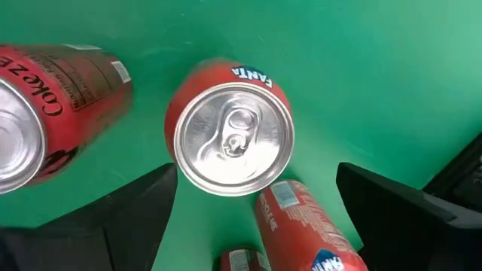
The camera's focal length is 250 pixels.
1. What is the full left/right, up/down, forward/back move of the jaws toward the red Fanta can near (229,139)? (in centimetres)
1.5 centimeters to the left, 1.4 centimeters up and 0.7 centimeters forward.
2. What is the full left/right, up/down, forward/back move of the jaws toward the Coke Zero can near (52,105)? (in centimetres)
8.9 centimeters to the left, 3.1 centimeters up and 0.3 centimeters forward.
